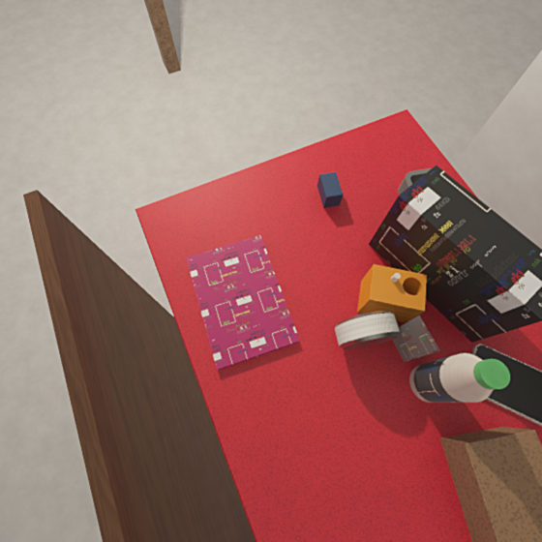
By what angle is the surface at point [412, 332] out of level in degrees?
90°.
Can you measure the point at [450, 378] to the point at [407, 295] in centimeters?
12 cm.
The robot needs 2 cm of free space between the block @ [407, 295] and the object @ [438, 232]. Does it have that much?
No.
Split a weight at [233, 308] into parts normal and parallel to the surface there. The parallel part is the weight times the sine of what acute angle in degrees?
0°.
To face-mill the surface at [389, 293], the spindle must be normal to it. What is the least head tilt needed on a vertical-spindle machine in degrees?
0°.
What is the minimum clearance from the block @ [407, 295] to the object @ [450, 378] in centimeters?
6 cm.
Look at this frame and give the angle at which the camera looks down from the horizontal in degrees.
68°.
